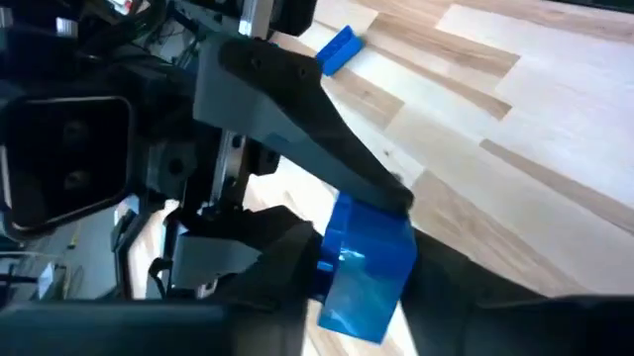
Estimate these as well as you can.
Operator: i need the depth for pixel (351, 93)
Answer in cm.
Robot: Pixel (351, 93) sits about 42.0 cm away.
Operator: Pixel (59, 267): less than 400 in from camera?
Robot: Yes.
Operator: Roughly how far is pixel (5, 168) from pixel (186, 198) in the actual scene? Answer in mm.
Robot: I'd say 61 mm.
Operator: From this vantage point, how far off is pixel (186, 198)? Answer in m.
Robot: 0.145 m or so.
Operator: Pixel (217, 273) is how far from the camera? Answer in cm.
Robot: Roughly 13.8 cm from the viewpoint.
